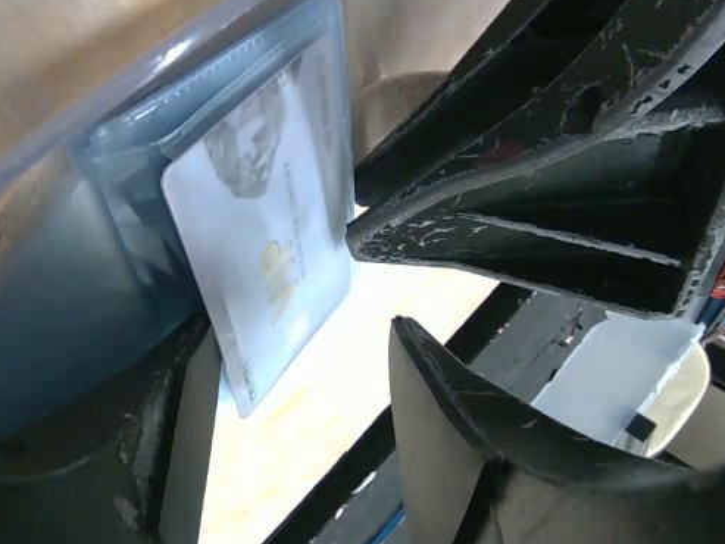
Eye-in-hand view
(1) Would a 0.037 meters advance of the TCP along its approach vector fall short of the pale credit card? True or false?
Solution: false
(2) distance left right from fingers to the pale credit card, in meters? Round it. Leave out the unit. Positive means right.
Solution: -0.01
